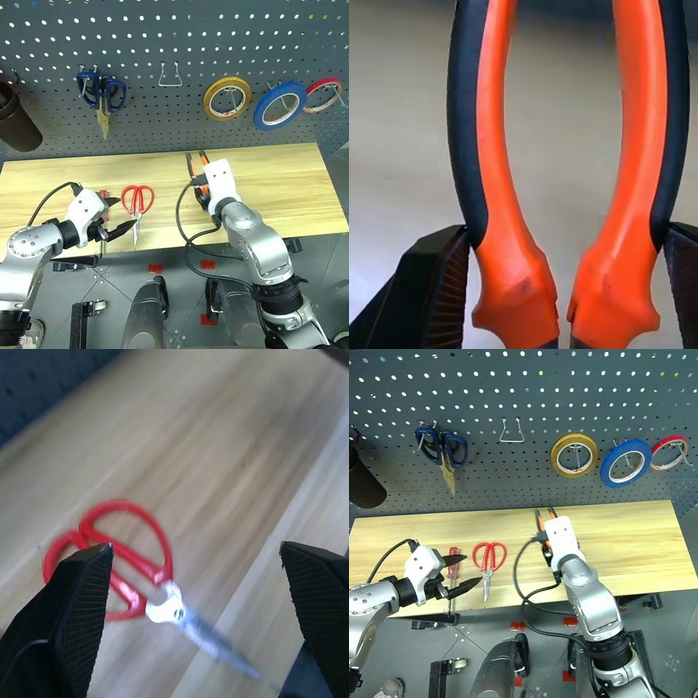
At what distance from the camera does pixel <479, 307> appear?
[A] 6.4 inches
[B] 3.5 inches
[B] 3.5 inches
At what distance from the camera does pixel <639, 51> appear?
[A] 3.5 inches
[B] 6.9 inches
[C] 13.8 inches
[A] 3.5 inches
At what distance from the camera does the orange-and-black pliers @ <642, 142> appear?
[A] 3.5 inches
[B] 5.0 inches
[A] 3.5 inches
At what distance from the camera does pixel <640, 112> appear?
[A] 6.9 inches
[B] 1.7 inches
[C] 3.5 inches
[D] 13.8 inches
[C] 3.5 inches
